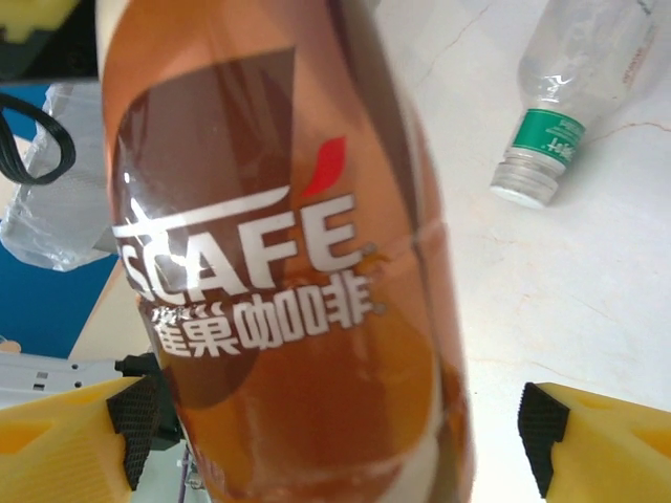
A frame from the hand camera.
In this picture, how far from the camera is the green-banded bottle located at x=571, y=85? 9.9 inches
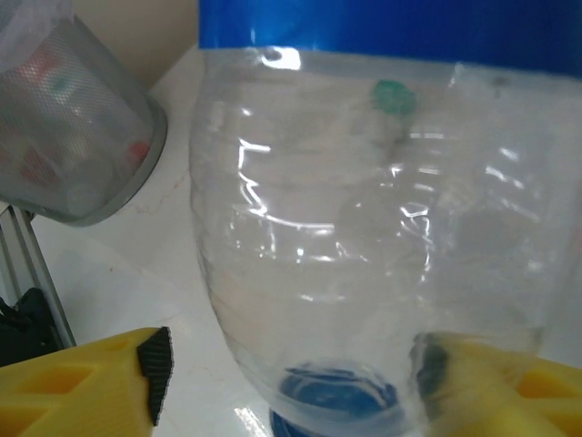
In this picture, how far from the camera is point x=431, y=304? 9.6 inches
